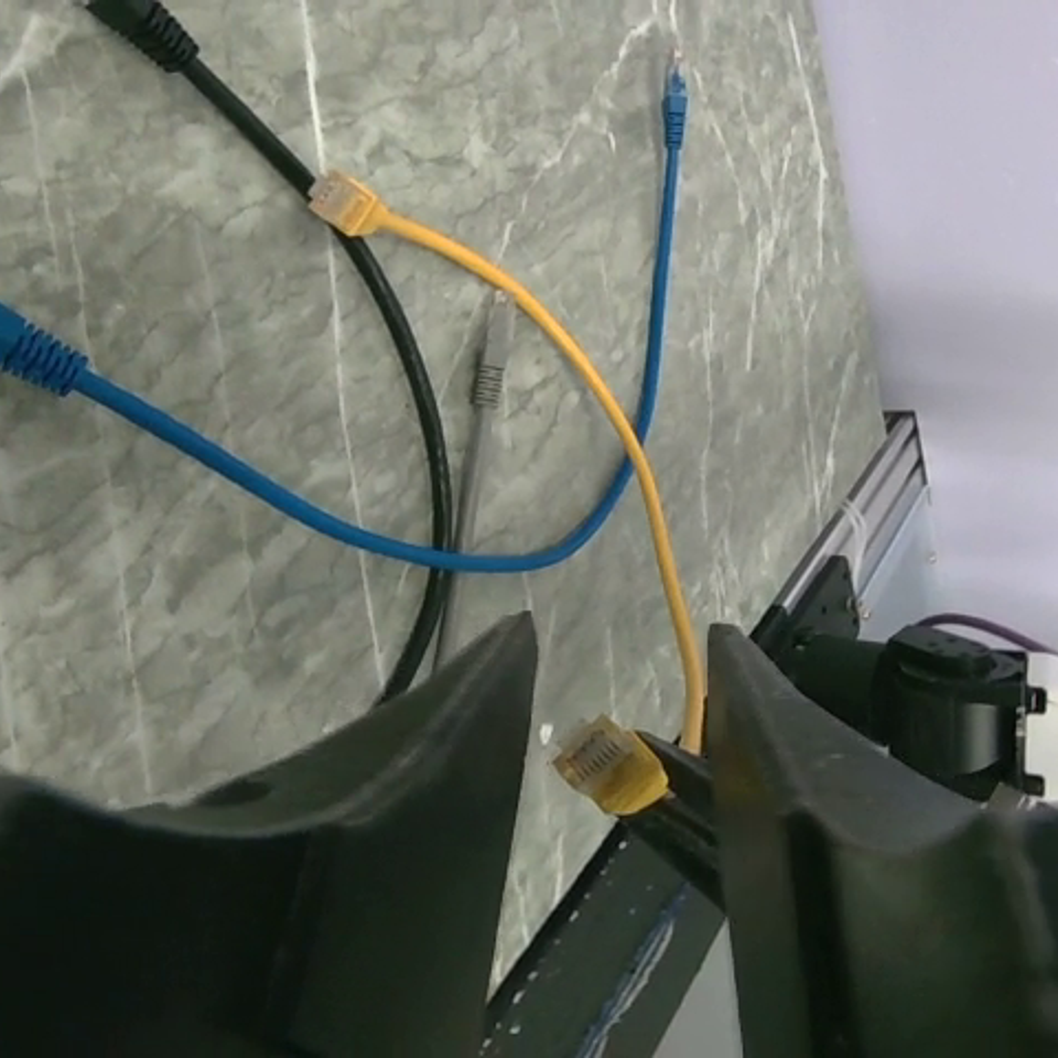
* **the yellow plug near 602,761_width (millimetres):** 13
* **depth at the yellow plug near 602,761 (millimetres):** 152
